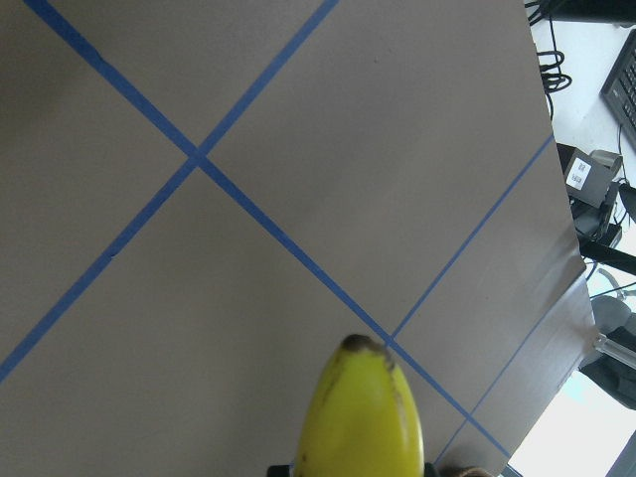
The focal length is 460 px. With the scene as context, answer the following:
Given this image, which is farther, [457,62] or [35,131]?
[457,62]

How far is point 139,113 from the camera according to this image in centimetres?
33.6

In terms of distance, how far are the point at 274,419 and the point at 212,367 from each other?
0.139 meters

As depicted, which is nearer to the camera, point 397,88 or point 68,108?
point 68,108

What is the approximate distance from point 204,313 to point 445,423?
0.613 metres

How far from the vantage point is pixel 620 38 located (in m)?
0.888

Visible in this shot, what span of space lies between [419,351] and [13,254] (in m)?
0.554

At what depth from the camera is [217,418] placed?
501 millimetres

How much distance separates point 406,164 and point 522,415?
863 millimetres

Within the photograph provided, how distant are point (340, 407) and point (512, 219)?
26.15 inches

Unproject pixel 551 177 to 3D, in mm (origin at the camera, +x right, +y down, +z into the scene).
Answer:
(373, -101, 738)

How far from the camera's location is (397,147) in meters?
0.506

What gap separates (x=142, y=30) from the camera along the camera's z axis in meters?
0.316

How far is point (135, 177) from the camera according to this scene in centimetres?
35.1

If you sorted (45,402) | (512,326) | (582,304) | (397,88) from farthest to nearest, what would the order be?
(582,304), (512,326), (397,88), (45,402)

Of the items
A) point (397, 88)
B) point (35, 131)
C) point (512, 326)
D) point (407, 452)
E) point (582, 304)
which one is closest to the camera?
point (407, 452)

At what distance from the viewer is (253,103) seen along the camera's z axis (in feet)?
1.266

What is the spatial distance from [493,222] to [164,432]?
0.521 metres

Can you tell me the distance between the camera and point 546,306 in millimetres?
933

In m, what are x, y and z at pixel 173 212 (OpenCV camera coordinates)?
(-0.119, -0.023, 0.381)

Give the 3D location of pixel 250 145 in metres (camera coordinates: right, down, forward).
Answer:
(-0.058, -0.082, 0.399)

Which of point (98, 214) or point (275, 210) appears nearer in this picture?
point (98, 214)

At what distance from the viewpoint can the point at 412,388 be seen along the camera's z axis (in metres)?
0.733
